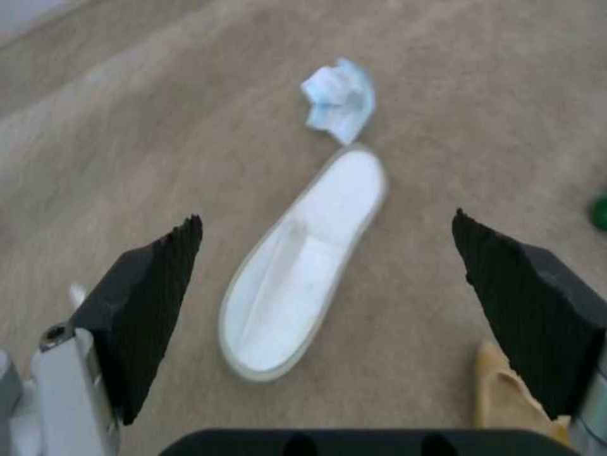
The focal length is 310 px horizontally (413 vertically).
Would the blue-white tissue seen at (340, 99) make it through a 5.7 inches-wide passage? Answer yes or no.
yes

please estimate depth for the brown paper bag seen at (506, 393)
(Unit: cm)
31.5

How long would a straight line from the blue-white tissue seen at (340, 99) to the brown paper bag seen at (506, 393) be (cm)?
37.3

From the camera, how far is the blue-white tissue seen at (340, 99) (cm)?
50.3

